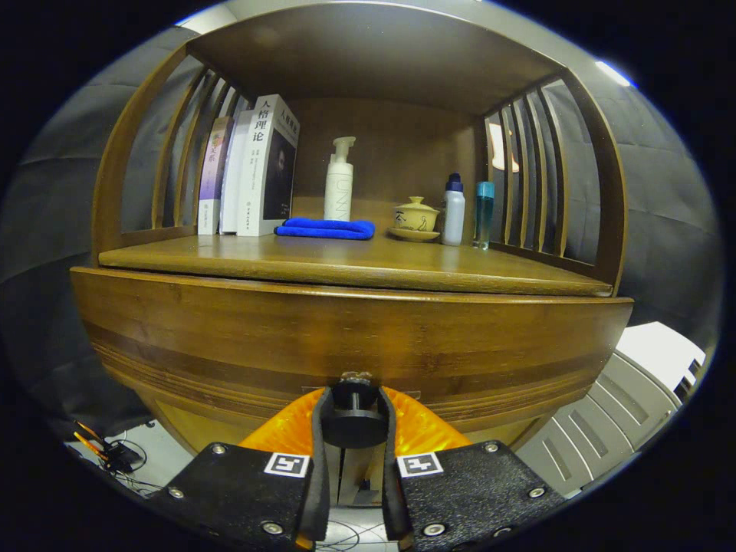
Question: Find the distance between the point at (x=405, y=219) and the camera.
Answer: About 38.0 cm.

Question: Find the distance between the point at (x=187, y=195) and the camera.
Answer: About 28.7 cm.

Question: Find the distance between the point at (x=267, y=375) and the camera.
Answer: About 14.1 cm.

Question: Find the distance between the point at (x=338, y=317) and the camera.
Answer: About 13.5 cm.

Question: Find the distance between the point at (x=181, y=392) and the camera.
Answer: About 14.2 cm.

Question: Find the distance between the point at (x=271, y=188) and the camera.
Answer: About 34.0 cm.

